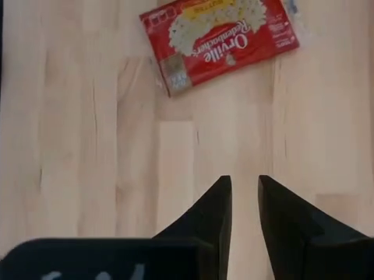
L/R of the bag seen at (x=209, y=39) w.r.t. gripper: left
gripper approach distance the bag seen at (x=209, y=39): 8.6 in
